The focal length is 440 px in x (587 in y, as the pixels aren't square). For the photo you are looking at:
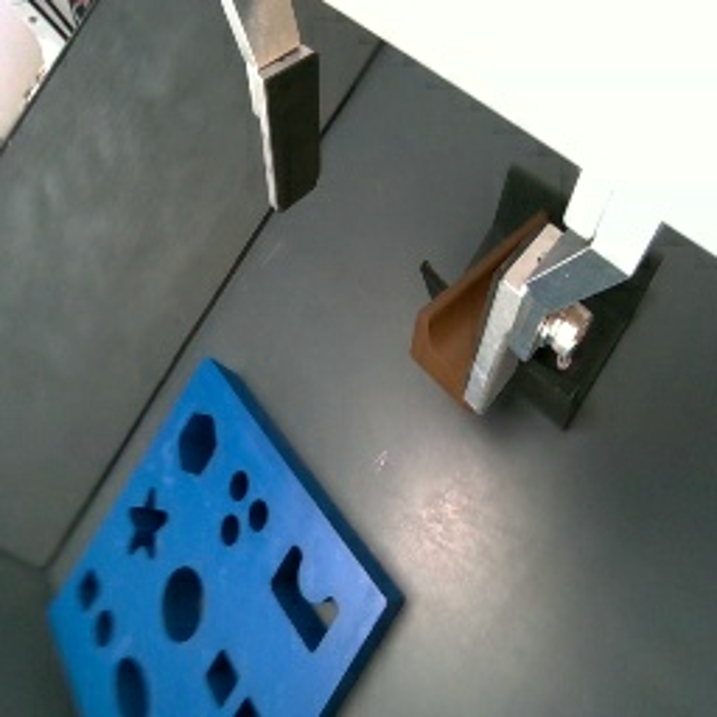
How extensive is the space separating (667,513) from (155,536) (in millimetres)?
411

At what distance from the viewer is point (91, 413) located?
45.7 cm

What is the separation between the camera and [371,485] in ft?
1.20

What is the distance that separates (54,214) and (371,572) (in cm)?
38.7

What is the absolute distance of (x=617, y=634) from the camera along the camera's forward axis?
0.928 feet

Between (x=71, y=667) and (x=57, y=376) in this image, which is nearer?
(x=71, y=667)

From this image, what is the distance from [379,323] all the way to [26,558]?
0.42 meters

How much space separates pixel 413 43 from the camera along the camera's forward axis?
0.282ft

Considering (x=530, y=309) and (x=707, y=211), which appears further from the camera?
(x=530, y=309)

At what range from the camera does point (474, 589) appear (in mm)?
320

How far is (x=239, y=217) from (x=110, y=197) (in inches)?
4.88

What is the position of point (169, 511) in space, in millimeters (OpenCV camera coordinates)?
(-154, 96, 373)

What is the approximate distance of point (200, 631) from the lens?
1.104 feet

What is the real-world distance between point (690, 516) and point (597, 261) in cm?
27.5

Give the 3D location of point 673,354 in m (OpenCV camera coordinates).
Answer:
(0.230, -0.004, 0.309)

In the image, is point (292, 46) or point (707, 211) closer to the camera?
point (707, 211)

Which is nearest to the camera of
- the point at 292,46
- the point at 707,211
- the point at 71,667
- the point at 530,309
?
the point at 707,211

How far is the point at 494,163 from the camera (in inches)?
15.59

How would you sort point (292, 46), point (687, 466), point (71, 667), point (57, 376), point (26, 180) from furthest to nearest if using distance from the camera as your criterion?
point (57, 376) → point (26, 180) → point (71, 667) → point (687, 466) → point (292, 46)

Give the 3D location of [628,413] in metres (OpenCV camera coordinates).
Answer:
(0.199, 0.028, 0.310)

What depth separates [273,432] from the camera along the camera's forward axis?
38.2cm

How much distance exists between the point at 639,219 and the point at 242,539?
320 millimetres

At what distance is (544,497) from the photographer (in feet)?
1.04
